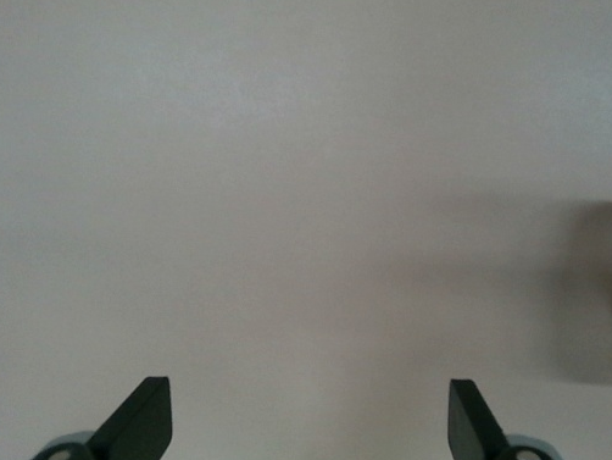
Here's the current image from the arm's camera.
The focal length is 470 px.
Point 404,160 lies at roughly 23.5 inches from the camera.
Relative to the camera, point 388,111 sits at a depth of 23.1 inches.
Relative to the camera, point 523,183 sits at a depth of 23.0 inches.
